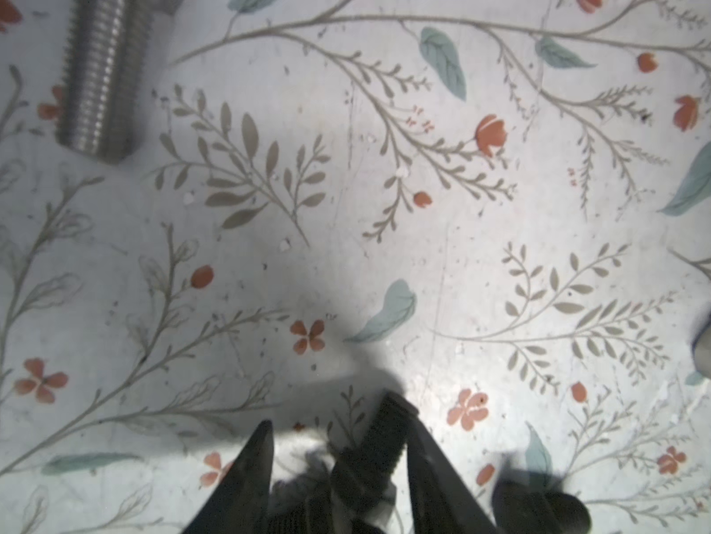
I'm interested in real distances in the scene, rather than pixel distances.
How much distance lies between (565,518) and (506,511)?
0.021 metres

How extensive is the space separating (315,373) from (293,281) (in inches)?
1.24

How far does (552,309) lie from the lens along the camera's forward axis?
0.118 meters

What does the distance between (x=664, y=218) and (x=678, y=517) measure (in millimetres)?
134

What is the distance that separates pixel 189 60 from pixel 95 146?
0.112ft

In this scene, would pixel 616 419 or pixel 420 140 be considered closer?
pixel 420 140

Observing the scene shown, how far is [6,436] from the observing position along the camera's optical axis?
0.088m

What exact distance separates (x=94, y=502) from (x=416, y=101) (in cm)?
16.4

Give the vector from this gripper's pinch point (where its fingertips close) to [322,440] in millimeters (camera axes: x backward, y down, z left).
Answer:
(-15, 8, 6)

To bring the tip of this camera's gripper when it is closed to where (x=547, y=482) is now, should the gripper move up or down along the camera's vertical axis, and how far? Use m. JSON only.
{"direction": "down", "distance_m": 0.034}

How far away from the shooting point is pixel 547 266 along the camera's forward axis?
11.5 cm

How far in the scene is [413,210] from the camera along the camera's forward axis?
0.335ft

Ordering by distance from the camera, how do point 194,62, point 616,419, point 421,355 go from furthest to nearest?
point 616,419 → point 421,355 → point 194,62

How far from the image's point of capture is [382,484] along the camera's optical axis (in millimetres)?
95

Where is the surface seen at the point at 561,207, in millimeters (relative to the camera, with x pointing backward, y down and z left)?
(-113, -20, -74)

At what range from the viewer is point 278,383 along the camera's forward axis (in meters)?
0.102

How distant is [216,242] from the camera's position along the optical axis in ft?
0.300

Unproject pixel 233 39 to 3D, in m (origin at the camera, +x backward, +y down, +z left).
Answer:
(-0.084, -0.061, 0.035)

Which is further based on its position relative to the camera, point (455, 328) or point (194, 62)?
point (455, 328)

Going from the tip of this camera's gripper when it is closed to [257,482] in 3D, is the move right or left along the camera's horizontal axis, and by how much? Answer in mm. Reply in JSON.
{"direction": "left", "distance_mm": 19}

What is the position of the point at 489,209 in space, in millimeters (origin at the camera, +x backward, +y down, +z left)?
(-107, -19, -46)

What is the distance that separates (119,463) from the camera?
0.096 metres

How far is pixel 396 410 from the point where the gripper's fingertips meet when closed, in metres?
0.021

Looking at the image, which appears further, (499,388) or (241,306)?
(499,388)

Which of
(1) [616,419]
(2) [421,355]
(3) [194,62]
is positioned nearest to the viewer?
(3) [194,62]

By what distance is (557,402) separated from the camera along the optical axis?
12.5 centimetres

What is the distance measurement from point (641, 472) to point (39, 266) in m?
0.243
